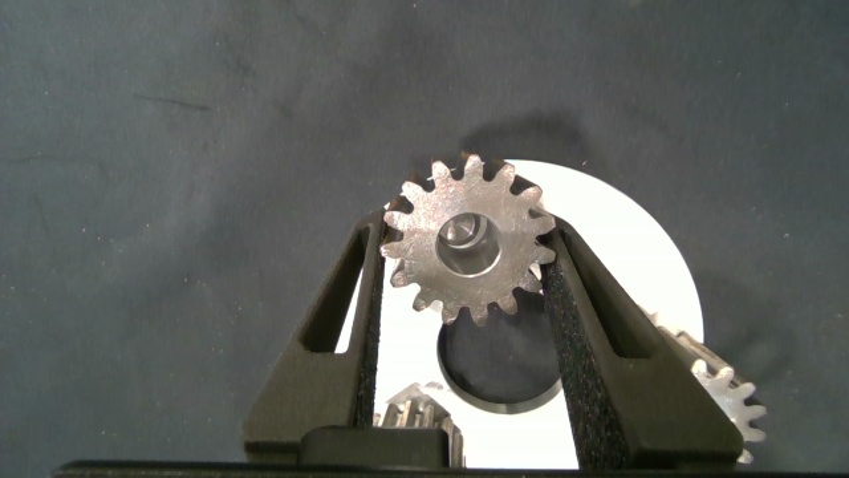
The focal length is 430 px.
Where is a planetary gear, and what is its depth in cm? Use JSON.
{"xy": [467, 250], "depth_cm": 11.3}
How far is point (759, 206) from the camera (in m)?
0.149
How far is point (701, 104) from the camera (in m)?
0.146
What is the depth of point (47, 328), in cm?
18.0
